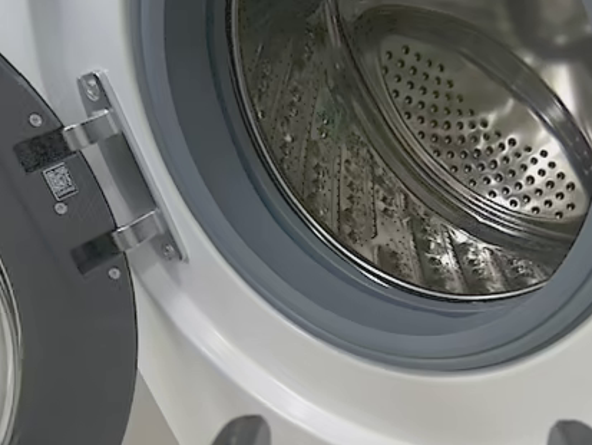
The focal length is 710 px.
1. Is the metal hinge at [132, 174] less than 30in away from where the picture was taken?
Yes
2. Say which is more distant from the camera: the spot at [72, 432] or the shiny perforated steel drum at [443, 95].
The shiny perforated steel drum at [443, 95]
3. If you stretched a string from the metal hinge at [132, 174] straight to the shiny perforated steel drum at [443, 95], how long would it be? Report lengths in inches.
13.3in
